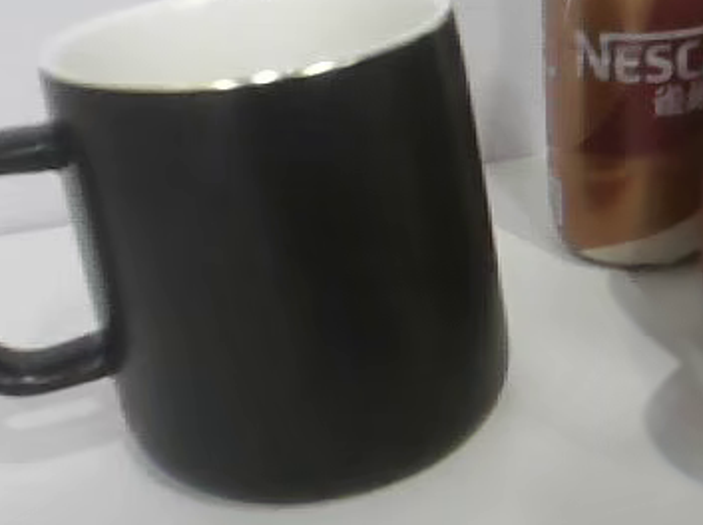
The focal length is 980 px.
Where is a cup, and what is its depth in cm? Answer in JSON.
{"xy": [263, 148], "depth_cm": 16.6}
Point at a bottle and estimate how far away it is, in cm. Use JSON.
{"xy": [636, 22], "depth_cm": 24.4}
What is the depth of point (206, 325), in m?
0.183
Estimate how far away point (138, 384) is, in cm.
20.1
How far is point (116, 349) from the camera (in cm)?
20.0
